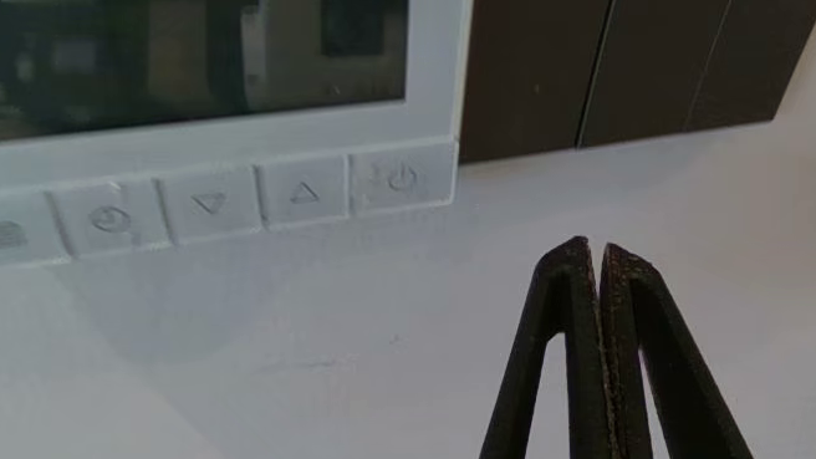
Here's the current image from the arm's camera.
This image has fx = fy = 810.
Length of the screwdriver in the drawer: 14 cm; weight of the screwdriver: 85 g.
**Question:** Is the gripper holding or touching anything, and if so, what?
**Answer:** The gripper's jaws are closed together and don't appear to be holding or touching anything.

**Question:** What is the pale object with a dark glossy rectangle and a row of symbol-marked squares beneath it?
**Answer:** It is a control panel with a screen and a row of buttons.

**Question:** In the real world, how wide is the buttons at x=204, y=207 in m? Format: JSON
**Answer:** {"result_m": 0.015}

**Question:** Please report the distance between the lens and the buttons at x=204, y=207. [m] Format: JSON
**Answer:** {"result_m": 0.139}

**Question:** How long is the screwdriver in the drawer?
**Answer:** The screwdriver in the drawer is 14 cm long.

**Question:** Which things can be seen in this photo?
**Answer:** A pale control panel with a screen and buttons, a dark brown panel, a pale surface and the dark gripper jaws are in view.

